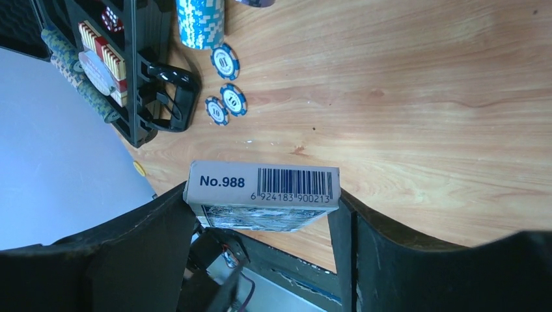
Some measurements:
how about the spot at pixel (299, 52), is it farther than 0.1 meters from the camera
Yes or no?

yes

